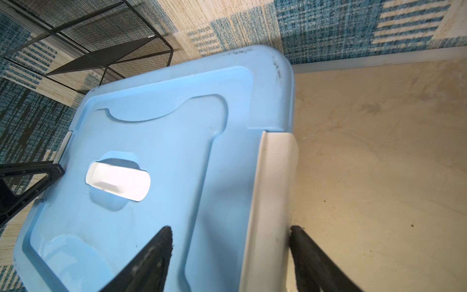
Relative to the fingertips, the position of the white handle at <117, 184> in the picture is higher.
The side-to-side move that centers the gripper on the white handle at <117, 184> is 4.1 inches left.
